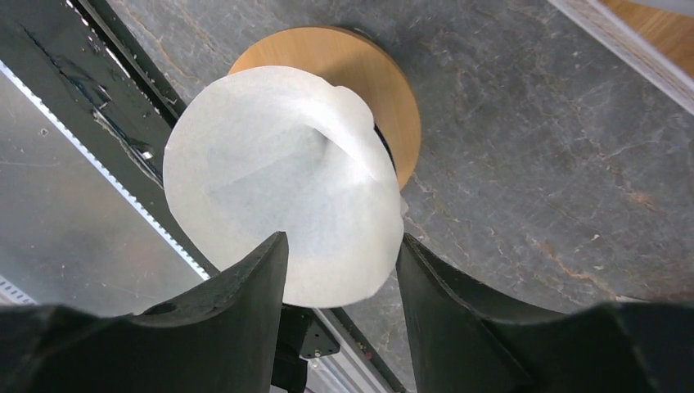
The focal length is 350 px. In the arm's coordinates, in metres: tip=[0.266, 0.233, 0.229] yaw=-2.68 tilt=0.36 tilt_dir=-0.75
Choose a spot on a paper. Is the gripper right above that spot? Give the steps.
Paper: pixel (278, 165)
Where the gripper would land: (351, 191)
Gap right in the picture: about -0.041 m
Gap up in the picture: about 0.008 m
Picture right, in the arm's axes = (cos(yaw), sin(yaw)) = (cos(-2.68), sin(-2.68)) = (-0.895, -0.445)
Picture up, in the arm's axes = (-sin(yaw), cos(yaw)) = (0.445, -0.895)
Move = gap right * picture right + gap up * picture up = -0.041 * (-0.895, -0.445) + 0.008 * (0.445, -0.895) = (0.040, 0.011) m
Goal = tip + move = (0.266, 0.233) + (0.040, 0.011) = (0.306, 0.244) m
Distance to move = sqrt(0.040^2 + 0.011^2) = 0.041 m
Lined up (within 0.02 m)? 0.041 >= 0.02, so no
